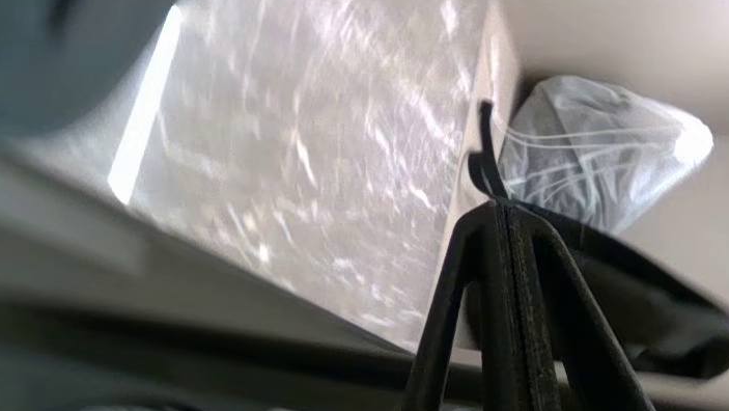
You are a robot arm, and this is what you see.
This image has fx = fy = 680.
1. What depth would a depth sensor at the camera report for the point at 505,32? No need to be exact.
0.95 m.
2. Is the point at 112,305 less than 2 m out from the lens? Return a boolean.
True
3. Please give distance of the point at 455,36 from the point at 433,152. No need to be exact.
0.18 m.
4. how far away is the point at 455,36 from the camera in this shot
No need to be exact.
0.89 m.
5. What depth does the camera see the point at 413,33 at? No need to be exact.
0.78 m.
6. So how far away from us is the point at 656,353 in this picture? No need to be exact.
0.76 m.
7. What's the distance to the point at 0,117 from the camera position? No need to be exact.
0.30 m.
